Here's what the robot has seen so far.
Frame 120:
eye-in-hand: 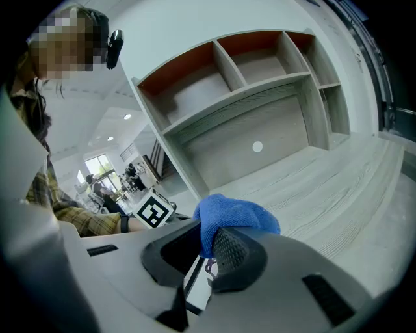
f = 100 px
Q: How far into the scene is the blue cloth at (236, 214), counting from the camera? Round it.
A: about 8cm
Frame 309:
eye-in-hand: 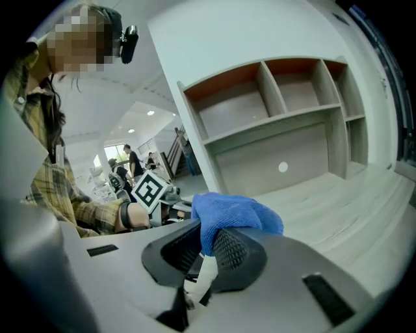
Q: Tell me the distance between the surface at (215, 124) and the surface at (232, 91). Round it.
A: about 17cm
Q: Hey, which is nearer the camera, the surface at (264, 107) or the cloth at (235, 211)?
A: the cloth at (235, 211)
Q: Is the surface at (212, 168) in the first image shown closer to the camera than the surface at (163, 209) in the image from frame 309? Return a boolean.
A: false
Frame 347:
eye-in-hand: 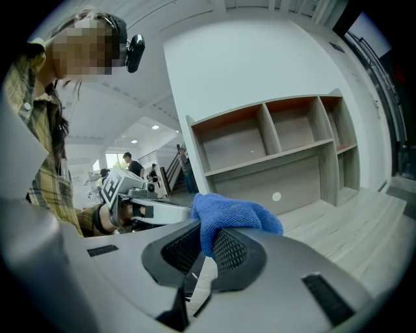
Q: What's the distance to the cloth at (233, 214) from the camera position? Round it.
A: about 8cm
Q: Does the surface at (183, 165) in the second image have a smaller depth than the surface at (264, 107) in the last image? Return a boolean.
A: false
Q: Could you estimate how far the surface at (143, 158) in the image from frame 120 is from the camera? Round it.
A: about 342cm
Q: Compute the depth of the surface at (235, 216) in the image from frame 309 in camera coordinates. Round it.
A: about 8cm
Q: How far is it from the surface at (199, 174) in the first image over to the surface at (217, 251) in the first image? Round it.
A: about 41cm
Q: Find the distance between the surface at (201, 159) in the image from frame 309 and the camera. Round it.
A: about 51cm
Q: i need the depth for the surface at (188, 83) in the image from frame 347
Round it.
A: about 50cm
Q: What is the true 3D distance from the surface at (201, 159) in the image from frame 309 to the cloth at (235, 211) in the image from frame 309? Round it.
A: about 44cm
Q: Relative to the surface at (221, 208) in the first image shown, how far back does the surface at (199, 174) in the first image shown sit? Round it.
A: about 39cm
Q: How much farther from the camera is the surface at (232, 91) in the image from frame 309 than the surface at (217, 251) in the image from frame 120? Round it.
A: 30cm
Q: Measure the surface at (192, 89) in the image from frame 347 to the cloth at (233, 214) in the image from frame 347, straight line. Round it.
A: about 68cm
